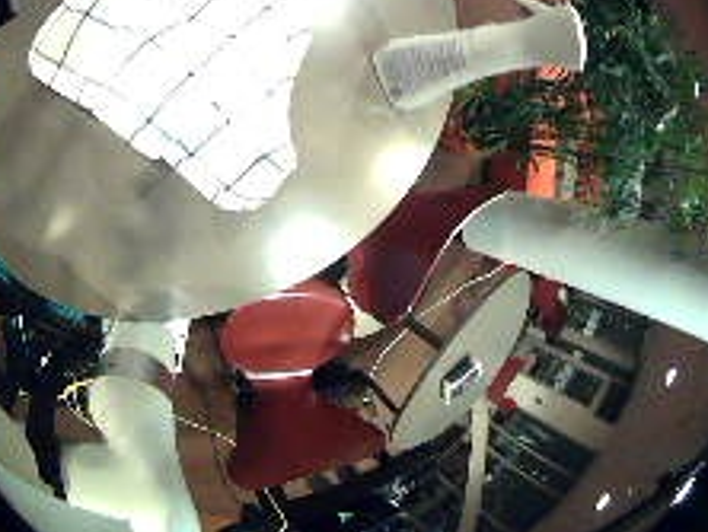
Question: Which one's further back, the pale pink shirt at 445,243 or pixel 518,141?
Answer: Not in the image

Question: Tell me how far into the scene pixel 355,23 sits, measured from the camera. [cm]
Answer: 22.6

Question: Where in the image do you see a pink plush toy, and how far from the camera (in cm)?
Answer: Not in frame

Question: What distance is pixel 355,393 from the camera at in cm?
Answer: 156.4

